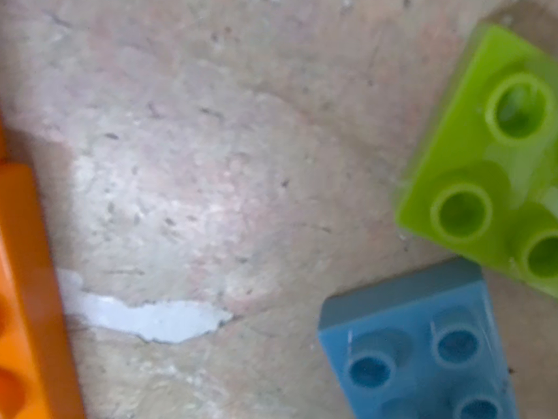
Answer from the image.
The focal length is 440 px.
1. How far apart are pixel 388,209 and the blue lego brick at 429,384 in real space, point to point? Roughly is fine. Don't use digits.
Thirty-three millimetres
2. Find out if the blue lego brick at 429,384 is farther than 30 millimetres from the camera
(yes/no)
Yes
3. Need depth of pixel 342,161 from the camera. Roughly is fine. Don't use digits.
Seventy-seven millimetres
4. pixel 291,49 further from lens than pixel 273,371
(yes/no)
No
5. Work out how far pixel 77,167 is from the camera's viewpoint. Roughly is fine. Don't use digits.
Eighty-seven millimetres
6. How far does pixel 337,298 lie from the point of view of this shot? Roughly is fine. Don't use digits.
Eighty-six millimetres
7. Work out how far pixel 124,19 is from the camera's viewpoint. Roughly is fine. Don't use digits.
Seventy-six millimetres
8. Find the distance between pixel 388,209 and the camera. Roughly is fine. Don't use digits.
Seventy-eight millimetres
